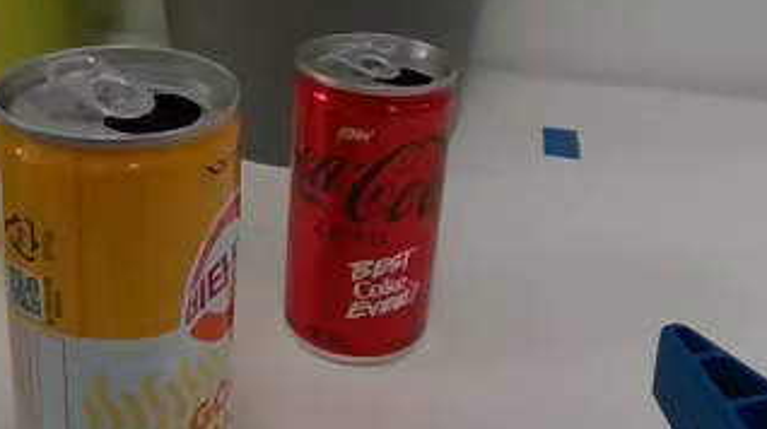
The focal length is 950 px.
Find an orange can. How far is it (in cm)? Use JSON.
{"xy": [124, 328], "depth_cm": 19.4}
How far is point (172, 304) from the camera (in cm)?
19.7
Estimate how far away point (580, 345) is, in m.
0.35
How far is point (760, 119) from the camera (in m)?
0.57
